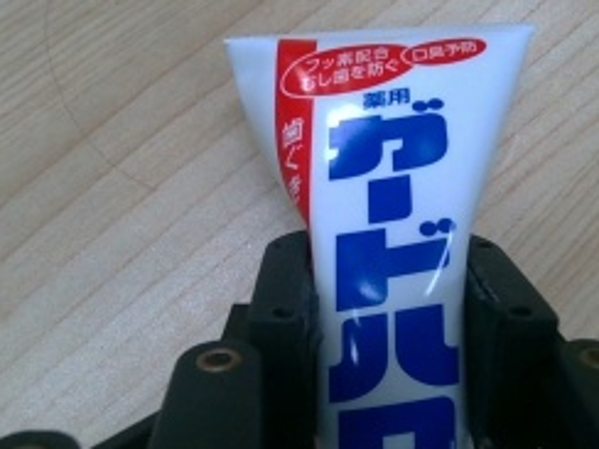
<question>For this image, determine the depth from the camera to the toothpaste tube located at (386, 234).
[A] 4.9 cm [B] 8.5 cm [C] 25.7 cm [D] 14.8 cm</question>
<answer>B</answer>
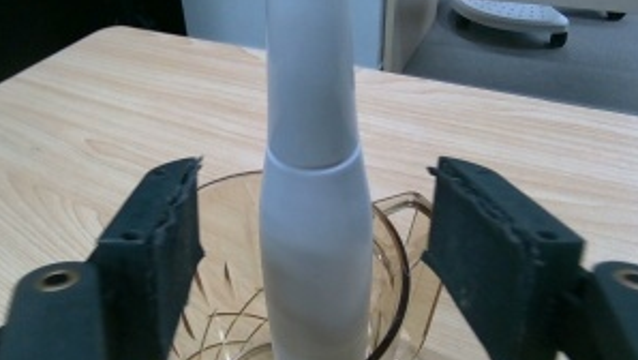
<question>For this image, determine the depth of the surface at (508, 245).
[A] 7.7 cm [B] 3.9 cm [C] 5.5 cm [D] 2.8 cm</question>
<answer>A</answer>
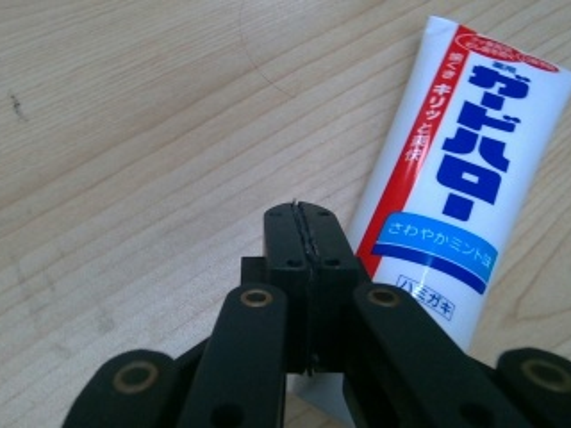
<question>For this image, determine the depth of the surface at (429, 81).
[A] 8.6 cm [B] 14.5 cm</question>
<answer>B</answer>
